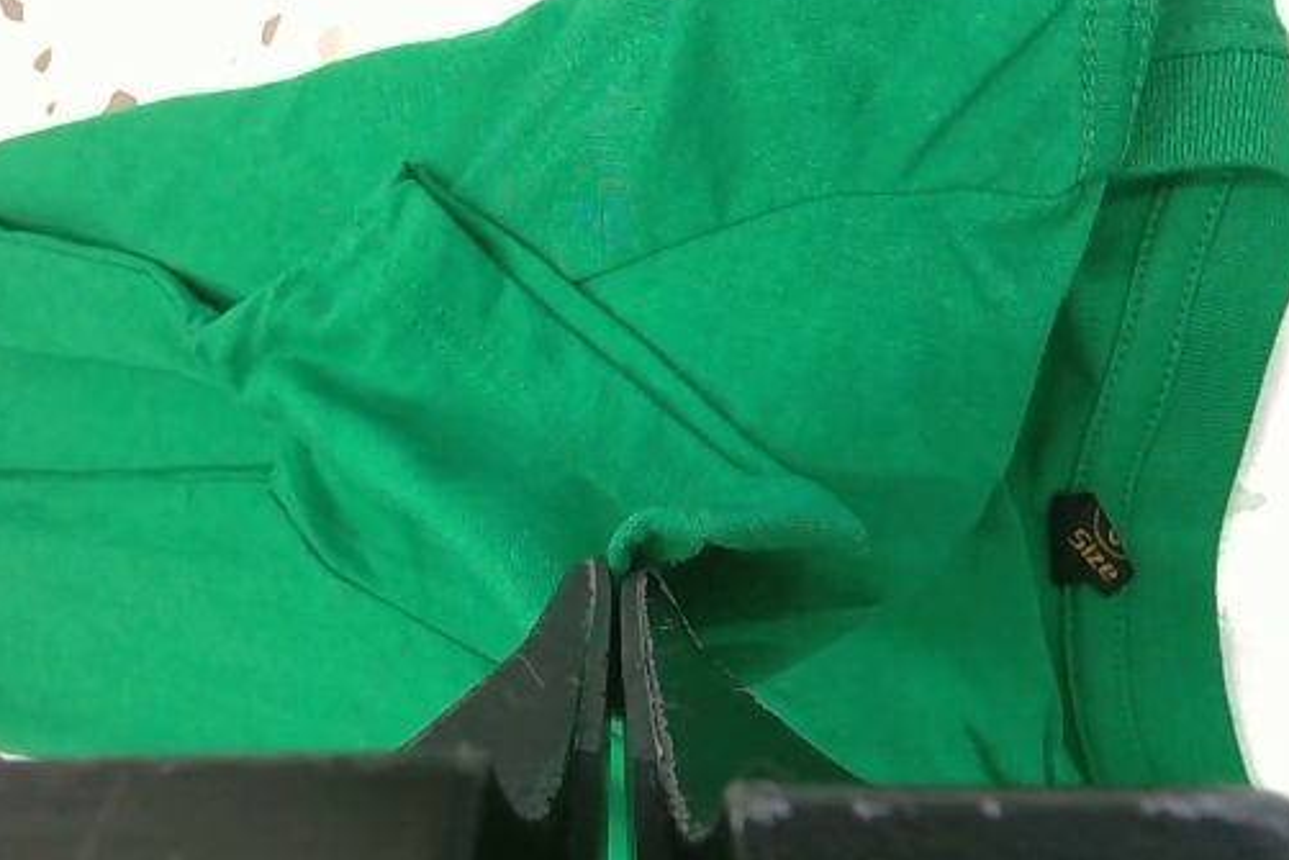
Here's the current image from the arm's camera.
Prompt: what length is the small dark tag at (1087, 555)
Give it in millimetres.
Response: 17 millimetres, roughly.

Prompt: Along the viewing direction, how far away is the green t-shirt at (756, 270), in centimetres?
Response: About 19.9 centimetres from the camera.

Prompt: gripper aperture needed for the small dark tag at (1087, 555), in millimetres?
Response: About 12 millimetres.

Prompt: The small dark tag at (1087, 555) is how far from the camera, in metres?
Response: The small dark tag at (1087, 555) sits about 0.184 metres away.

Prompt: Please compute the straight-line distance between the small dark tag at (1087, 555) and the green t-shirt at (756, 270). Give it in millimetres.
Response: About 82 millimetres apart.

